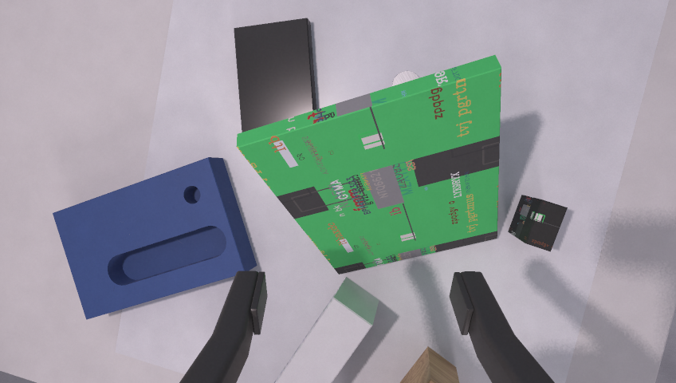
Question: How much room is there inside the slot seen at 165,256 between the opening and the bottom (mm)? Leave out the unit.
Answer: 19

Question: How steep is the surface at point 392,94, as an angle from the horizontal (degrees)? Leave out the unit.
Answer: 36

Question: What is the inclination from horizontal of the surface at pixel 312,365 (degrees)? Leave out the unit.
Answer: 0

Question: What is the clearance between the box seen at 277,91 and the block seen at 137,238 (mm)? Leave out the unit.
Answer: 30

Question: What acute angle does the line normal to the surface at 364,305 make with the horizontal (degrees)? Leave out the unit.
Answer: 0

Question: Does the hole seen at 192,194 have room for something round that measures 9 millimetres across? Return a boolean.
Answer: True

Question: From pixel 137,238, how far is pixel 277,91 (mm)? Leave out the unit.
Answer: 174

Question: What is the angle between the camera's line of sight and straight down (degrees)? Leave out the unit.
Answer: 11

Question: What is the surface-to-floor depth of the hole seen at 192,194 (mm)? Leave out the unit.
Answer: 15

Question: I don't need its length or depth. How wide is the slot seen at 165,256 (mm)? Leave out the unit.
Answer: 27

